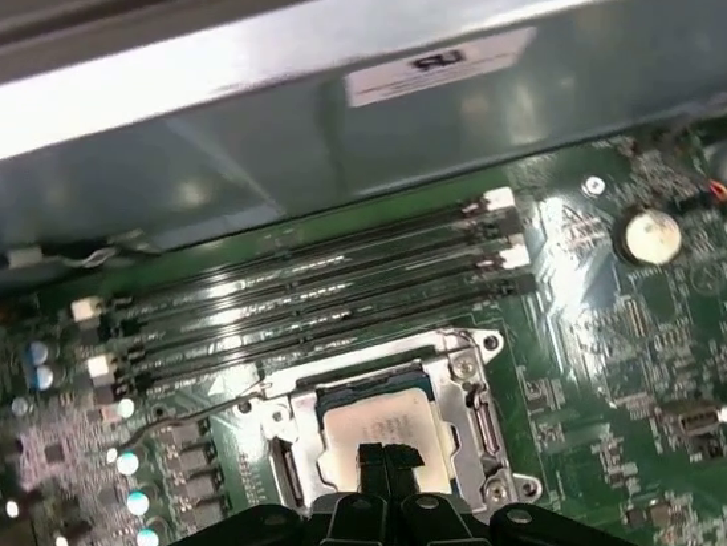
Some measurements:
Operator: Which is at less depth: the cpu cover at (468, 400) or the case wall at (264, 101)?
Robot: The case wall.
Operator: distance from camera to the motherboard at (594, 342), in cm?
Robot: Approximately 19.7 cm.
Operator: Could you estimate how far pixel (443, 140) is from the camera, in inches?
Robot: Approximately 5.6 in.
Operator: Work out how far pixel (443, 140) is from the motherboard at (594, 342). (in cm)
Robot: Approximately 10.4 cm.
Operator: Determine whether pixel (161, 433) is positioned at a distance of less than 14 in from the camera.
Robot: Yes.
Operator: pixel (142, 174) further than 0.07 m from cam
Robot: Yes.
